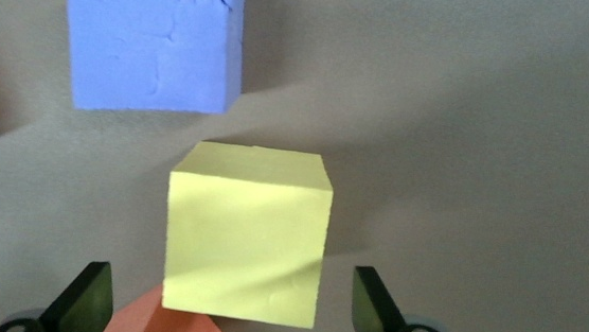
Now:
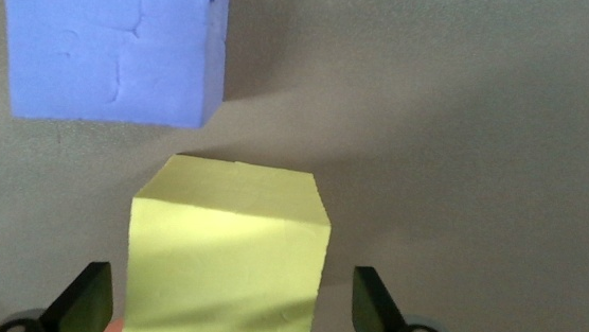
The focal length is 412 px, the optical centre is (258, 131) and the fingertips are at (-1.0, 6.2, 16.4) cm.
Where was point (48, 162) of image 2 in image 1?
[93, 151]
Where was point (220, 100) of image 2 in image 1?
[239, 92]
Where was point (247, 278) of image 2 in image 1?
[264, 236]
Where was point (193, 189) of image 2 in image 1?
[219, 165]
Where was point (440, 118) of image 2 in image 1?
[433, 104]
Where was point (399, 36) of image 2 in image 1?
[392, 32]
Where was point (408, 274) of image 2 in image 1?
[409, 244]
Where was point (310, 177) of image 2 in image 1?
[318, 157]
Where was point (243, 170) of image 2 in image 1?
[260, 152]
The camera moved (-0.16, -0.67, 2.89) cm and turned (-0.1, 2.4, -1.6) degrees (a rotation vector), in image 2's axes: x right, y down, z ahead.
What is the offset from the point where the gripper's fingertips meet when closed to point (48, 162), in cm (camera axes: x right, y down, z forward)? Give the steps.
In image 1: (93, 151)
Lens distortion: small
Corrected for the turn = (93, 151) rotated by (0.1, -2.4, 1.6) degrees = (72, 146)
Disparity in x = 72 - 48 = 24 px
Pixels from centre = 72 - 258 = -186 px
Depth = (focal length · move right - pixels from centre · move ahead) / disparity = (412 · (-0.16) - (-186) · 2.89) / 24 = (-65.92 - (-537.54)) / 24 = 471.62 / 24 = 19.7 cm
Right of the camera ≈ -10.2 cm
Down from the camera ≈ 1.5 cm
From the fingertips = (right, down, depth) - fingertips = (-10.2, 1.5, 19.7) - (-1.0, 6.2, 16.4) = (-9.2, -4.7, 3.3) cm
Is that point where the fingertips would close? no
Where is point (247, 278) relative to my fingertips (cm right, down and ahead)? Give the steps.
In image 1: (264, 236)
Lens distortion: small
Corrected for the turn = (264, 236) rotated by (0.1, -2.4, 1.6) degrees = (244, 235)
Disparity in y = 235 - 278 = -43 px
Pixels from centre = 235 - 131 = 104 px
Depth = (focal length · move down - pixels from centre · move ahead) / disparity = (412 · (-0.67) - 104 · 2.89) / (-43) = (-276.04 - 300.56) / (-43) = -576.6 / (-43) = 13.4 cm
Right of the camera = (x - centre x) · depth / focal length = (247 - 258) · 13.4 / 412 = -0.4 cm
Down from the camera = (y - centre y) · depth / focal length = (278 - 131) · 13.4 / 412 = 4.8 cm
From the fingertips = (right, down, depth) - fingertips = (-0.4, 4.8, 13.4) - (-1.0, 6.2, 16.4) = (0.6, -1.4, -3.0) cm
Is that point where the fingertips would close? maybe
